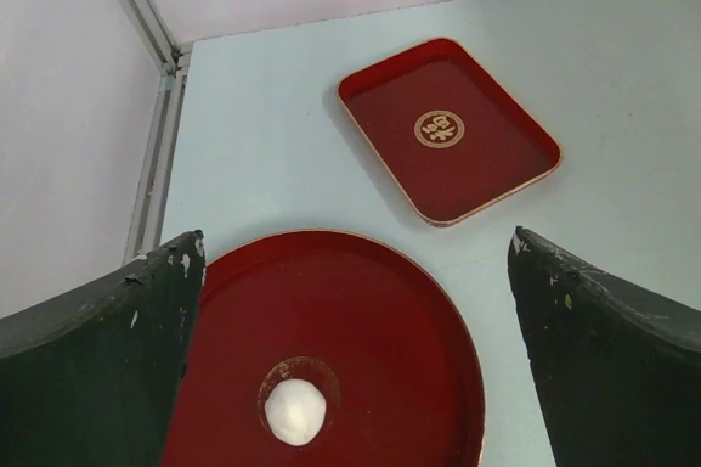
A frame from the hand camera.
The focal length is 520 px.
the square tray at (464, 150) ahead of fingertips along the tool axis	30.7 centimeters
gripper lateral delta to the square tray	11.6 centimeters to the right
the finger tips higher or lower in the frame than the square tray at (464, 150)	lower
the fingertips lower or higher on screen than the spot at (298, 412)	higher
